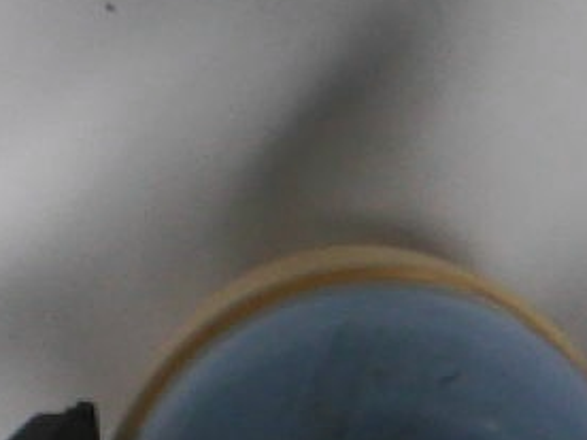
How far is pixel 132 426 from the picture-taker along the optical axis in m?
0.110

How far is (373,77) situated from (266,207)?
0.079 feet

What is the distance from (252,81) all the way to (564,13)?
0.153 feet

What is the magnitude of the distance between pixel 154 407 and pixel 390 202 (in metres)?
0.058

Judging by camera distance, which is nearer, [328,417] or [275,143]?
[328,417]

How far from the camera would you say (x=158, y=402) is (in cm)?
10.3

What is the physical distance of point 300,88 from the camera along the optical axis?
149 mm

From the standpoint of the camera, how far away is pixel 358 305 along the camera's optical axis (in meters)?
0.098

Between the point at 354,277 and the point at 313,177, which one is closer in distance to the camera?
the point at 354,277

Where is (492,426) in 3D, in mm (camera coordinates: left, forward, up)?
(-18, 91, -18)

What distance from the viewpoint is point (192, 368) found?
102mm

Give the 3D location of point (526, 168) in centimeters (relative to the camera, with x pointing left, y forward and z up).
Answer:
(-3.4, 15.2, 0.8)

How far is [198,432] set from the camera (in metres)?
0.095

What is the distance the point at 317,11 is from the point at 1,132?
1.84 inches

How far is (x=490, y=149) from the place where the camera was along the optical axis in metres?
0.151

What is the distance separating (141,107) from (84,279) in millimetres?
26

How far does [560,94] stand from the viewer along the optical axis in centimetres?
15.1

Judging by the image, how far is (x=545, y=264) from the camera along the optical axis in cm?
15.3

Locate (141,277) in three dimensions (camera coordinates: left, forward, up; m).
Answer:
(0.021, 0.150, -0.008)

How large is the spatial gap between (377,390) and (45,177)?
73 millimetres
